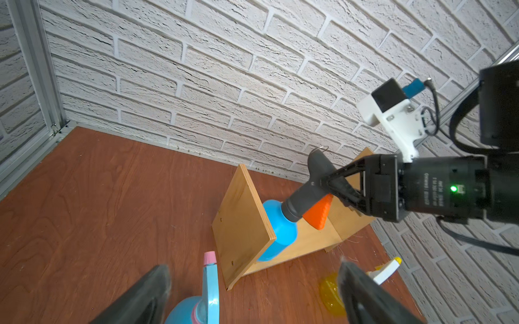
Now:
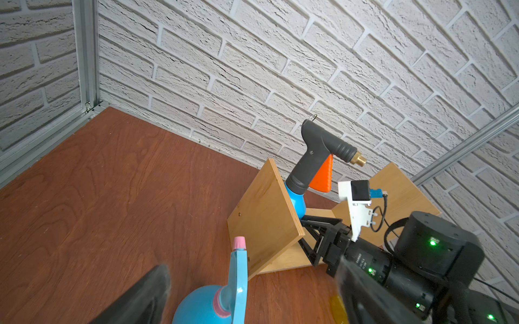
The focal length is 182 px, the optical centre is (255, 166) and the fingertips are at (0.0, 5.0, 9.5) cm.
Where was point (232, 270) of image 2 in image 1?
[204, 285]
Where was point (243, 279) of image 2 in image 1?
[214, 292]
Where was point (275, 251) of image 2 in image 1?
[252, 255]
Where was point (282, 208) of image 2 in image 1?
[254, 214]
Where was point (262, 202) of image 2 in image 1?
[238, 208]
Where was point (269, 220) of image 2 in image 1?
[245, 226]
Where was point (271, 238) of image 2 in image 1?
[248, 243]
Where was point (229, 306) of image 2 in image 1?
[204, 318]
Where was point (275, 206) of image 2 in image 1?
[249, 212]
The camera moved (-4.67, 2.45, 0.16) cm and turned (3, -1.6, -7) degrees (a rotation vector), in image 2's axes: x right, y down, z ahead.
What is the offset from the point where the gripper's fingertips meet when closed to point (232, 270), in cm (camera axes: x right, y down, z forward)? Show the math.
Same point in image 1: (204, 285)
Lens distortion: small
Without the rotation = (204, 285) rotated by (-3, 1.6, 7) degrees = (193, 291)
Disparity in x = 193 - 232 = -39 px
Pixels from centre = 193 - 255 = -62 px
Depth = (focal length · move right - pixels from centre · move ahead) / disparity = (182 · (-4.67) - (-62) · 0.16) / (-39) = (-849.94 - (-9.92)) / (-39) = -840.02 / (-39) = 21.5 cm
Right of the camera ≈ -2.7 cm
Down from the camera ≈ 11.4 cm
Offset = (right, down, depth) - fingertips = (-2.7, 11.4, 21.5) - (0.0, 5.0, 9.5) = (-2.7, 6.4, 12.0) cm
Would the fingertips close on that exact spot? no
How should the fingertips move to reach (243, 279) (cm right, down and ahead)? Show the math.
Same point in image 1: (214, 292)
Lens distortion: small
Without the rotation = (214, 292) rotated by (-3, 1.6, 7) degrees = (202, 300)
Disparity in x = 202 - 243 = -41 px
Pixels from centre = 202 - 255 = -53 px
Depth = (focal length · move right - pixels from centre · move ahead) / disparity = (182 · (-4.67) - (-53) · 0.16) / (-41) = (-849.94 - (-8.48)) / (-41) = -841.46 / (-41) = 20.5 cm
Right of the camera ≈ -1.3 cm
Down from the camera ≈ 11.8 cm
Offset = (right, down, depth) - fingertips = (-1.3, 11.8, 20.5) - (0.0, 5.0, 9.5) = (-1.3, 6.8, 11.0) cm
Would the fingertips close on that exact spot? no
